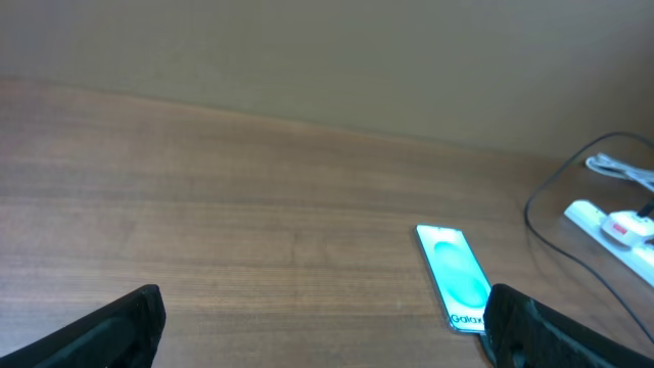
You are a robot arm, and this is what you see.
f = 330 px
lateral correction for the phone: 0.150 m right.
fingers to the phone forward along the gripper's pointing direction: 0.236 m.
